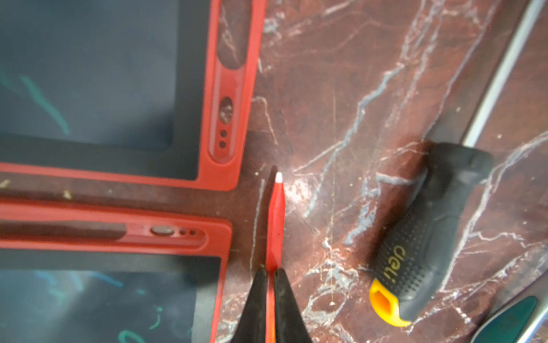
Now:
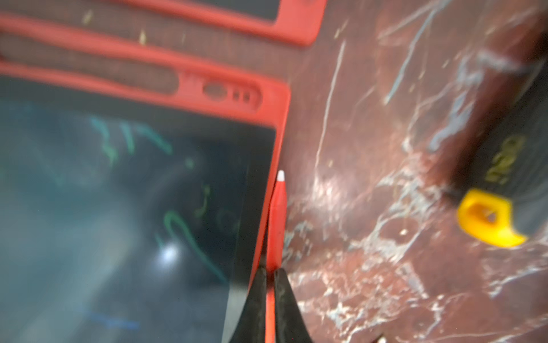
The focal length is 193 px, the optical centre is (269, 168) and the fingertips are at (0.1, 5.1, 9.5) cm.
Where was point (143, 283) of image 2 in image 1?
out of view
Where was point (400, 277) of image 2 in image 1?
[334, 334]
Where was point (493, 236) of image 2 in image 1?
[389, 319]
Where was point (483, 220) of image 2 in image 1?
[382, 305]
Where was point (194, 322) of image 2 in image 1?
out of view
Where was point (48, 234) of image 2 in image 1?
out of view
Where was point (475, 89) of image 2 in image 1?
[377, 198]
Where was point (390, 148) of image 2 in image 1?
[313, 247]
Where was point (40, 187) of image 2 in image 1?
out of view
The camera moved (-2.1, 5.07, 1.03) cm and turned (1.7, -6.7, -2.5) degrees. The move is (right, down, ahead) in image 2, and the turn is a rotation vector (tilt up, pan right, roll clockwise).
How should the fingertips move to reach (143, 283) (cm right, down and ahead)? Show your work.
Same point in image 1: out of view, so can't triangulate
Depth ≈ 9.3 cm
Right of the camera ≈ -6.1 cm
Down from the camera ≈ 5.2 cm
Offset = (right, down, depth) − fingertips = (-6.1, 5.2, 9.3) − (0.1, 5.1, 9.5) = (-6.2, 0.1, -0.2) cm
If I closed now, would that point be between the fingertips? no
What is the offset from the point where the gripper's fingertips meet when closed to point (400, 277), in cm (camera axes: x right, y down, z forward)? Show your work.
Same point in image 1: (334, 334)
Lens distortion: small
Corrected for the turn = (334, 334) rotated by (-1.7, 6.7, 2.5) degrees = (354, 356)
Parallax in y = 356 − 277 = 79 px
Pixels from centre = 356 − 168 = 188 px
Depth = (focal length × move down − pixels from centre × move ahead) ÷ parallax = (193 × 5.07 − 188 × 1.03) ÷ 79 = (978.51 − 193.64) ÷ 79 = 784.87 ÷ 79 = 9.9 cm
Right of the camera ≈ 6.8 cm
Down from the camera ≈ 5.2 cm
Offset = (right, down, depth) − fingertips = (6.8, 5.2, 9.9) − (0.1, 5.1, 9.5) = (6.7, 0.1, 0.4) cm
If I closed now, would that point be between the fingertips? no
